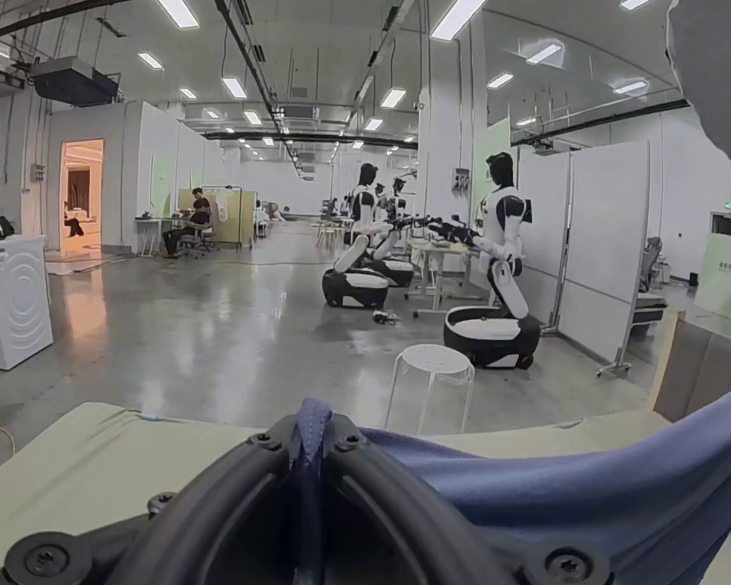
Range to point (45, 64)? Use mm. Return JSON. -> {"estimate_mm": 3428}
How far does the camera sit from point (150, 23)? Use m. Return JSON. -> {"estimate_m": 5.271}
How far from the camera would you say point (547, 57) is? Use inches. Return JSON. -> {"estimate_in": 253.4}
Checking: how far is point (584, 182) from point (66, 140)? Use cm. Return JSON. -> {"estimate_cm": 870.7}
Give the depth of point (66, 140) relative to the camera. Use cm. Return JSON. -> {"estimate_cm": 516.4}
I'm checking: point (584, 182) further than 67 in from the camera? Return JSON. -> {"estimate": true}
